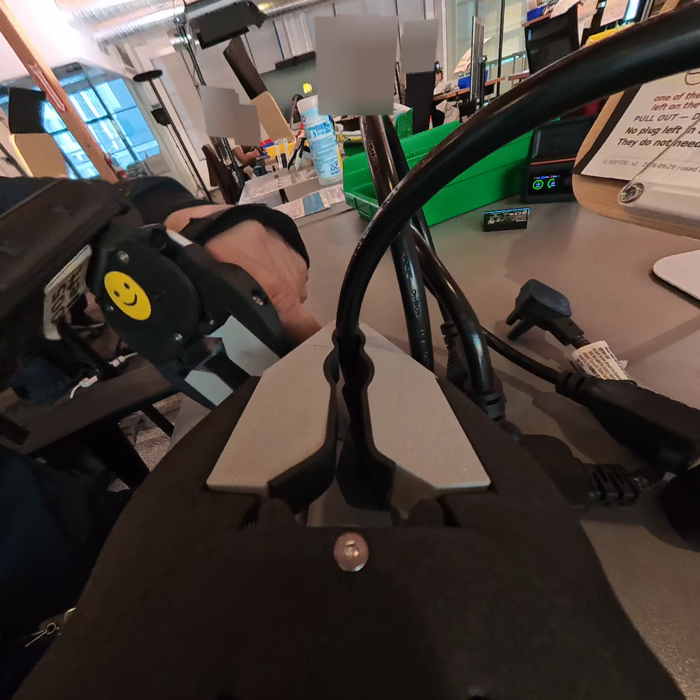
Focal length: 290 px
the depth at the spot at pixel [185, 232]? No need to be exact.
15 centimetres

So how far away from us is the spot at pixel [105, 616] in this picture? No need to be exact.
5 centimetres

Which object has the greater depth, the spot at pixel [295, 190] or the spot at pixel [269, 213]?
the spot at pixel [295, 190]

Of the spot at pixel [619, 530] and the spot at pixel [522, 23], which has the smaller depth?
the spot at pixel [619, 530]

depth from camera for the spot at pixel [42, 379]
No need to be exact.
164 centimetres

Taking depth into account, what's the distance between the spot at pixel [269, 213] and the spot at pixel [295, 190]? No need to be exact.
94 centimetres

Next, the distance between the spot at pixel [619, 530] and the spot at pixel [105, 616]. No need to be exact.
19 centimetres

